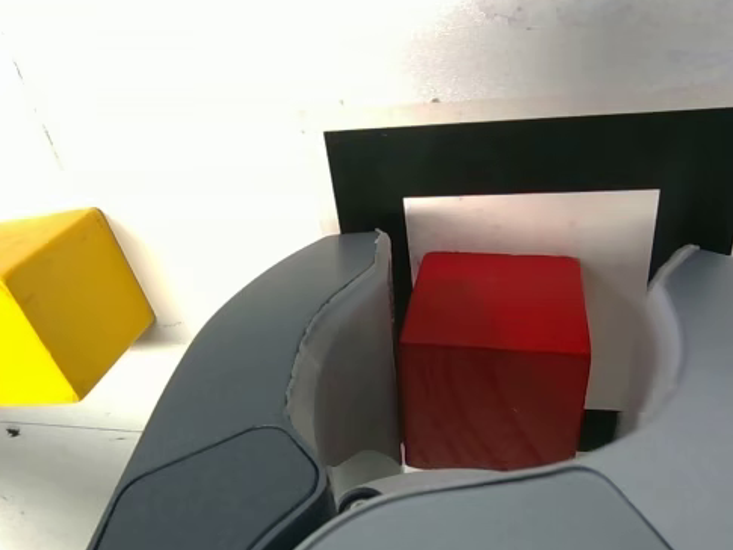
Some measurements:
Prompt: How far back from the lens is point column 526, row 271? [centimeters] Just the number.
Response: 14.4

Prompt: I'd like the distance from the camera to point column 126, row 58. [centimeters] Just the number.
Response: 14.8

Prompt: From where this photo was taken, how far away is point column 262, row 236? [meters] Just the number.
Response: 0.166

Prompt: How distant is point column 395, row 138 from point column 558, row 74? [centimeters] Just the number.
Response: 3.9

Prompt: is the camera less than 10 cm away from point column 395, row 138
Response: No.

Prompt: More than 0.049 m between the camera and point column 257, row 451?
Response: Yes.

